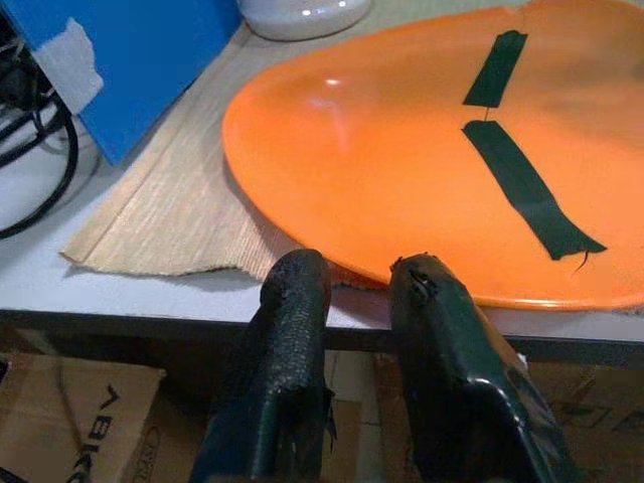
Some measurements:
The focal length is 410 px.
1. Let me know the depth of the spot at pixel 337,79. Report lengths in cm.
About 24.7 cm
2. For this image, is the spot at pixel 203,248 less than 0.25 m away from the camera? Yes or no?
Yes
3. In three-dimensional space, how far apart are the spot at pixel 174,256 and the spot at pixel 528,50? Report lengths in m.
About 0.232 m
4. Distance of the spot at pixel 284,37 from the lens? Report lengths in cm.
About 32.4 cm
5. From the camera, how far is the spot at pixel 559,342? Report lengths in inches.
About 5.2 in
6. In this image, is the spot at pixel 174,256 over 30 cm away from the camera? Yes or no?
No
